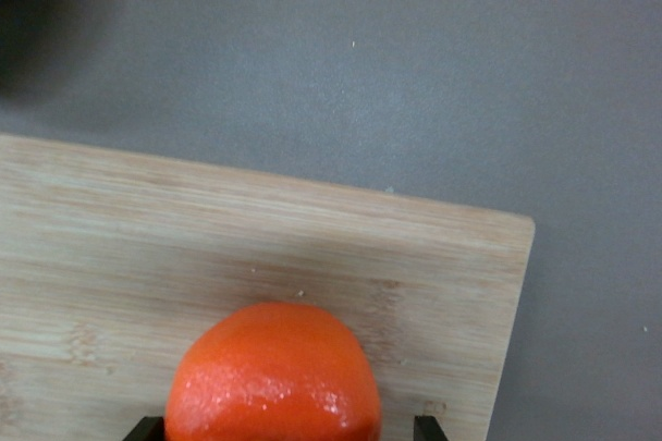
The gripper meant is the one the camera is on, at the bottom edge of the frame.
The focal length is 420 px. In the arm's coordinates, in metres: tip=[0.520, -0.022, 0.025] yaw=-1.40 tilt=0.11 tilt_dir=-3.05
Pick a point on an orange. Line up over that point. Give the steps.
Orange: pixel (273, 408)
Spot straight below the gripper: (290, 425)
Offset right in the picture ≈ -0.001 m
Offset up in the picture ≈ 0.029 m
Picture right, in the arm's axes = (cos(yaw), sin(yaw)) = (cos(-1.40), sin(-1.40)) = (0.170, -0.985)
Picture up, in the arm's axes = (-sin(yaw), cos(yaw)) = (0.985, 0.170)
Move = offset right × picture right + offset up × picture up = -0.001 × (0.170, -0.985) + 0.029 × (0.985, 0.170) = (0.028, 0.006) m
Target = tip + move = (0.520, -0.022) + (0.028, 0.006) = (0.548, -0.016) m
Distance to move = √(0.028² + 0.006²) = 0.029 m
Already lined up (within 0.02 m)? 0.029 ≥ 0.02, so no
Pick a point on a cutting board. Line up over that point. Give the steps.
Cutting board: pixel (109, 255)
Spot straight below the gripper: (290, 425)
Offset right in the picture ≈ -0.073 m
Offset up in the picture ≈ 0.065 m
Picture right, in the arm's axes = (cos(yaw), sin(yaw)) = (cos(-1.40), sin(-1.40)) = (0.170, -0.985)
Picture up, in the arm's axes = (-sin(yaw), cos(yaw)) = (0.985, 0.170)
Move = offset right × picture right + offset up × picture up = -0.073 × (0.170, -0.985) + 0.065 × (0.985, 0.170) = (0.052, 0.083) m
Target = tip + move = (0.520, -0.022) + (0.052, 0.083) = (0.572, 0.061) m
Distance to move = √(0.052² + 0.083²) = 0.098 m
Already lined up (within 0.02 m)? 0.098 ≥ 0.02, so no
